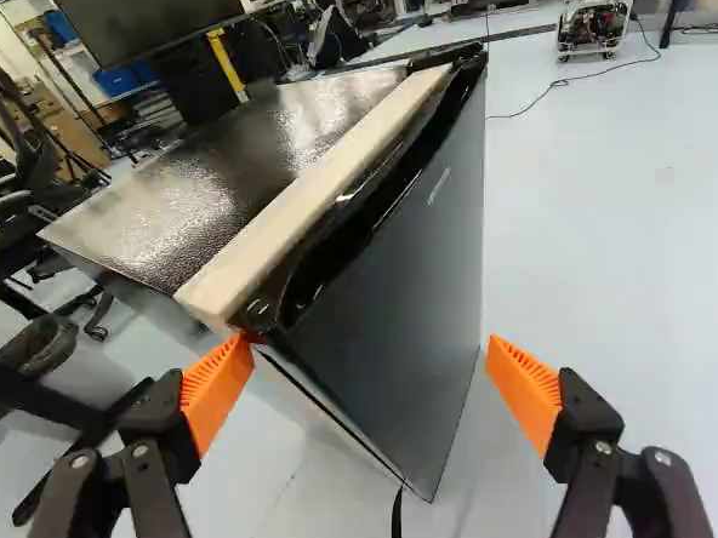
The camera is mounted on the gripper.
Prompt: What distance is the pale strip at pixel (320, 193) from the camera at? Give it in meters.
Response: 0.23

Prompt: So which is further, the point at (636, 119) or the fridge at pixel (394, 302)?
Response: point at (636, 119)

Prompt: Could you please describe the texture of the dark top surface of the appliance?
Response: It has a fine, pebbled texture with a glossy sheen.

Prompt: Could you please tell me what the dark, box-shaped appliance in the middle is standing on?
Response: The pale floor

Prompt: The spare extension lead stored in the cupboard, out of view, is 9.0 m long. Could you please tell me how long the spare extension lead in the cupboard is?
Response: The spare extension lead is 9.0 m long.

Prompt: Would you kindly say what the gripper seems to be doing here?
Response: Approaching a mini fridge, perhaps to open it

